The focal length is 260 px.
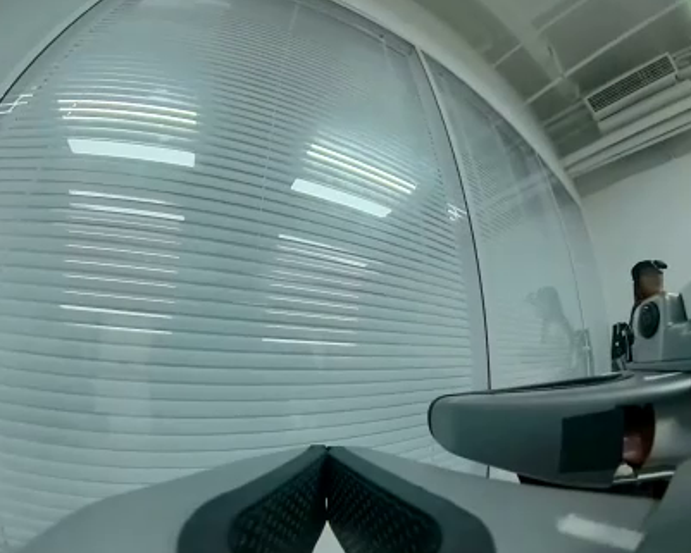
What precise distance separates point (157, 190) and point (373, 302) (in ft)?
1.275

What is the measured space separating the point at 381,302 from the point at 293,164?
0.293 meters

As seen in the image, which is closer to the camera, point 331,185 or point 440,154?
point 331,185

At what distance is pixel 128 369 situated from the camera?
23.7 cm

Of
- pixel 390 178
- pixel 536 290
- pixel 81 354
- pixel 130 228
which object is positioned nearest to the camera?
pixel 81 354

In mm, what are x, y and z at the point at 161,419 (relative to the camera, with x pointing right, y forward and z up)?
(-224, 238, -168)

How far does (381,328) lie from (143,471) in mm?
421

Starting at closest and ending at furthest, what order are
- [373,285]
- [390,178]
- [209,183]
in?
[209,183] → [373,285] → [390,178]

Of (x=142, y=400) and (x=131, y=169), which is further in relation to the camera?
(x=131, y=169)

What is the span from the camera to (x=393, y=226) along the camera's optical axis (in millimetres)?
539

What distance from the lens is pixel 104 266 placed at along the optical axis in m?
0.257

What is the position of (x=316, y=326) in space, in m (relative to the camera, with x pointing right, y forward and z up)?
(-0.044, 0.388, -0.076)

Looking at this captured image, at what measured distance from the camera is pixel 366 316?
444 millimetres

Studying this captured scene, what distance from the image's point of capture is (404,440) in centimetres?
40.8

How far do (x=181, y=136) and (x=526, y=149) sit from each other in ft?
5.801

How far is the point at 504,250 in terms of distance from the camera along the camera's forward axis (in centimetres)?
78.2

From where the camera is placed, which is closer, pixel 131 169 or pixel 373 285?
pixel 131 169

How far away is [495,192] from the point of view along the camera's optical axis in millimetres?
885

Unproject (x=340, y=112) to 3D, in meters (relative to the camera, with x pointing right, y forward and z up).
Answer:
(-0.006, 0.566, 0.378)

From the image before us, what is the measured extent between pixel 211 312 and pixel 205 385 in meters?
0.096

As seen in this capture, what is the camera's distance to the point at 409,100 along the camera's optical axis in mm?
766

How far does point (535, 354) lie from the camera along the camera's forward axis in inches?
28.76

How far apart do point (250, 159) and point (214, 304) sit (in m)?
0.252
